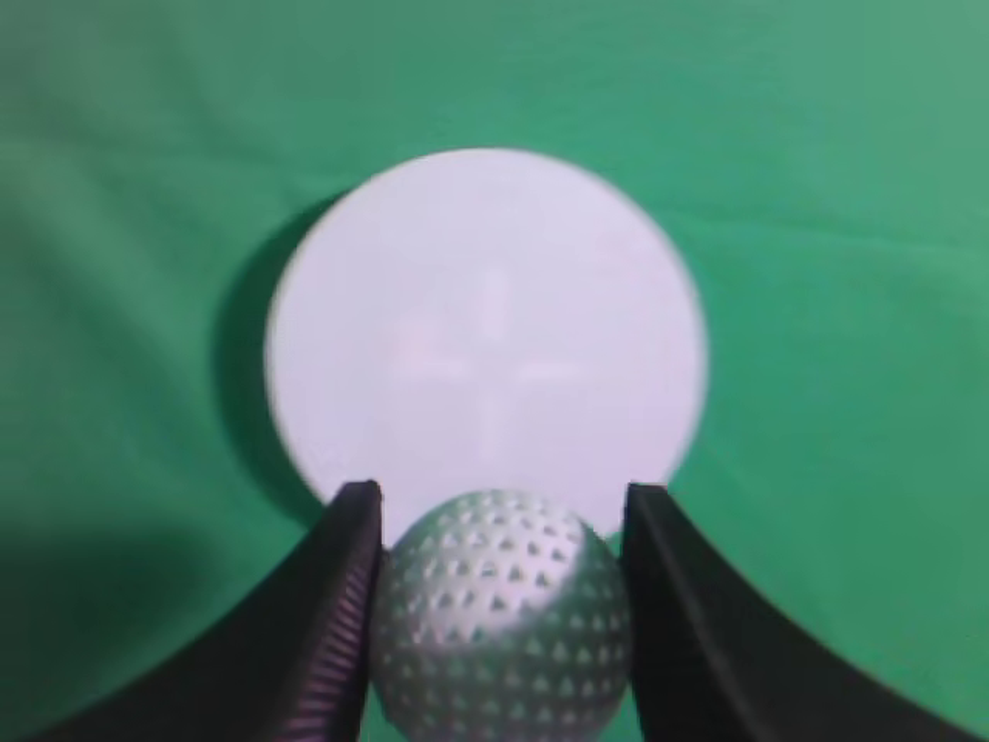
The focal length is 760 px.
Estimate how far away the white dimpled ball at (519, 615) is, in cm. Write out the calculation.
Actual span ≈ 3.4 cm
Edges: (374, 615), (628, 615)
Apparent span = 628 − 374 = 254 px
Depth = focal length × actual span / apparent span = 760 × 3.4 / 254 = 10.2 cm
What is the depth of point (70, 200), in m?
0.223
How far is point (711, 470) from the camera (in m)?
0.222
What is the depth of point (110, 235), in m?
0.223
